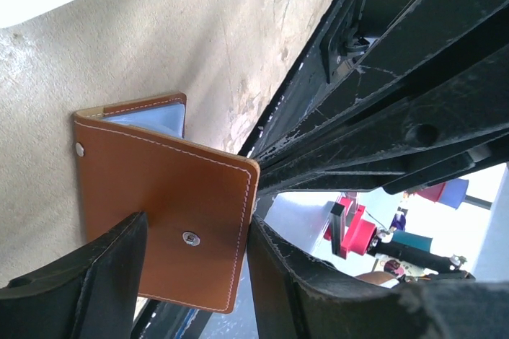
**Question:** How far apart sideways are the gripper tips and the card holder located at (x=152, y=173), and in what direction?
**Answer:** left 1.7 centimeters

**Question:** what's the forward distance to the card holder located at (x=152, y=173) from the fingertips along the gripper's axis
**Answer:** about 0.6 centimeters

